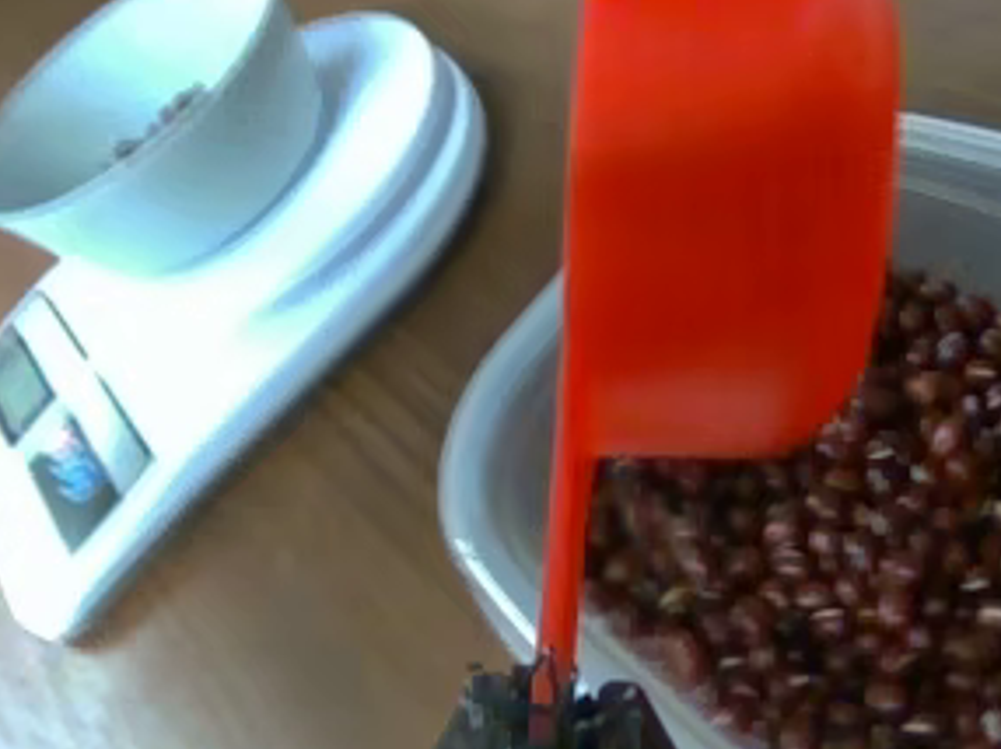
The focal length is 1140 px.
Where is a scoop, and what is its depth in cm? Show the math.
Location: (736, 40)
Edges: (564, 276), (879, 295)
Apparent span = √((879 − 564)² + (295 − 276)²) = 316 px
Actual span ≈ 2.8 cm
Distance = focal length × actual span ÷ apparent span = 1140 × 2.8 ÷ 316 = 10.1 cm
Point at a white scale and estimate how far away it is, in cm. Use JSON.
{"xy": [138, 376], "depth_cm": 37.0}
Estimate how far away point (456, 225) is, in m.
0.385
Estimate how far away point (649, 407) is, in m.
0.105
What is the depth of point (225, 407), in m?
0.341
